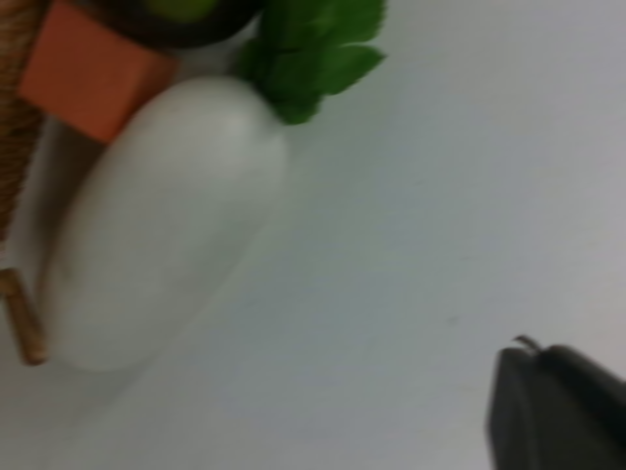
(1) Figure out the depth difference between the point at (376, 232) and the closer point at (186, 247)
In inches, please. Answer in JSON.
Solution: {"result_in": 1.5}
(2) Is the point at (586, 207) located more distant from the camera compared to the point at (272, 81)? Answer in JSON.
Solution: {"result": true}
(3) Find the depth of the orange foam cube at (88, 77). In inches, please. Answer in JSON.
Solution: {"result_in": 7.5}
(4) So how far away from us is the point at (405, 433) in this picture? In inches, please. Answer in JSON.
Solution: {"result_in": 9.4}
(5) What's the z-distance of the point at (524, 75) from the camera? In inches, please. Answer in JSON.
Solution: {"result_in": 8.5}
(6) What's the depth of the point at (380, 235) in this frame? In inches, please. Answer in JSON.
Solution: {"result_in": 9.0}
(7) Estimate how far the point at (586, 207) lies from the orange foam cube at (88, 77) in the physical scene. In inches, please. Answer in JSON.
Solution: {"result_in": 7.1}
